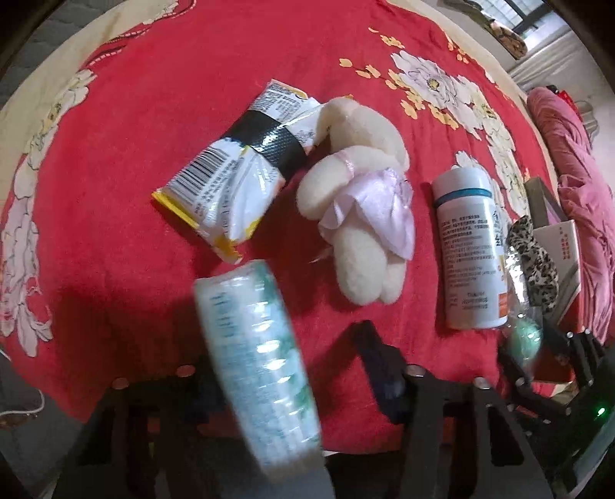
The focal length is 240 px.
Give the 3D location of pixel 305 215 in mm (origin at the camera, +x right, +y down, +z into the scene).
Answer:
(1, -18, 91)

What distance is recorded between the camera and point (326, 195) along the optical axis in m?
0.09

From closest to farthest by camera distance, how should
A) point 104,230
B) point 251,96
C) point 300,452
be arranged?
point 300,452 < point 104,230 < point 251,96

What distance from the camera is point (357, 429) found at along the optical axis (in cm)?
11.6

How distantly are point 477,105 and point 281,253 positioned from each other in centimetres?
40.9

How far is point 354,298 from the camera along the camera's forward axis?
0.286 feet

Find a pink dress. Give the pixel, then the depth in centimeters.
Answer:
(361,214), 8.1 centimeters

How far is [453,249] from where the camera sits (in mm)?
133

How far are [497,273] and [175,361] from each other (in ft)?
0.62

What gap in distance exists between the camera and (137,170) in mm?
95

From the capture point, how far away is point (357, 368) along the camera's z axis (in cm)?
11.8

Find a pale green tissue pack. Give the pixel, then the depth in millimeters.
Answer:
(257, 361), 66 millimeters

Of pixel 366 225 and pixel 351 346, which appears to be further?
pixel 351 346

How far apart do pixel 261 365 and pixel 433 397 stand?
0.192 feet

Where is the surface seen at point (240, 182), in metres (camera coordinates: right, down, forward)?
(-0.026, -0.033, 0.091)

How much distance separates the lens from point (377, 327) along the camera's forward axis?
0.408 ft

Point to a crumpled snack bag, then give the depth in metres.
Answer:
(238, 172), 0.091 metres

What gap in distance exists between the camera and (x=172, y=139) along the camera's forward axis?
10.5cm

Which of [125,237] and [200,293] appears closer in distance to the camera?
[200,293]

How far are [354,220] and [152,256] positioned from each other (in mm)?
91
